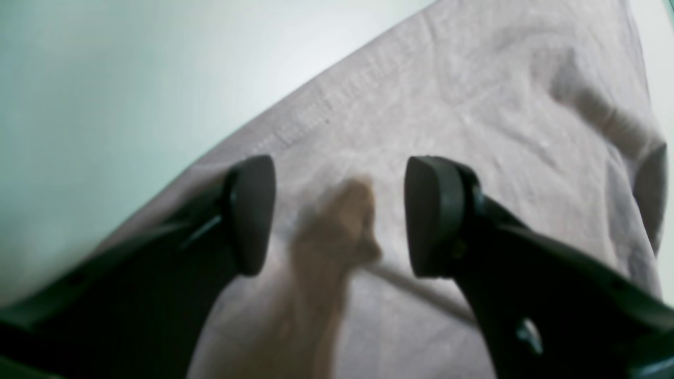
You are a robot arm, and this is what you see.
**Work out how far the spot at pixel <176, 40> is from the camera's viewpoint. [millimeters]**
Its depth is about 112 mm.

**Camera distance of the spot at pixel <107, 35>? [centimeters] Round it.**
That's 10 cm.

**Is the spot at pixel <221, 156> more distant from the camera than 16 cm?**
No

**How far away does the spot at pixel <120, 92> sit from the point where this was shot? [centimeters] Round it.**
Roughly 11 cm.

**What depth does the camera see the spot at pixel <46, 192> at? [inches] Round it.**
Maybe 4 in.

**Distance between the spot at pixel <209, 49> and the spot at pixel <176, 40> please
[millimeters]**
They're about 12 mm apart.

